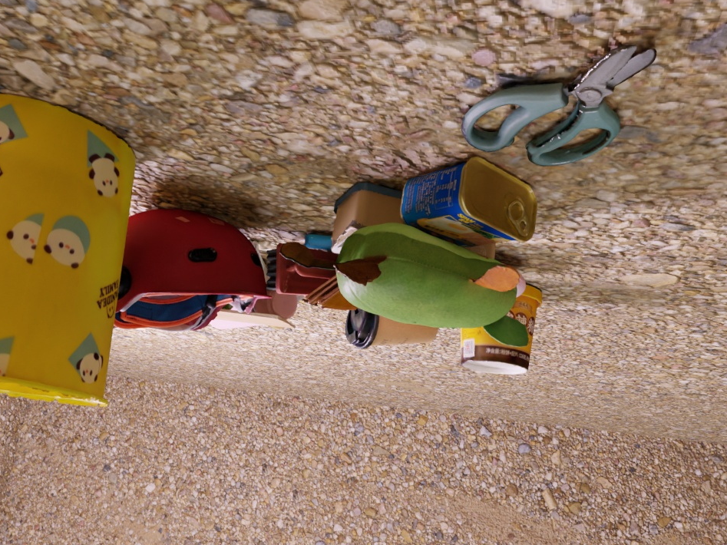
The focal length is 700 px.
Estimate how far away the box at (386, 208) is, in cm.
75.6
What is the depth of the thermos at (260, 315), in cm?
121.2
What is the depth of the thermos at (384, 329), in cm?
112.7
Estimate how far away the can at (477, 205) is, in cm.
66.4
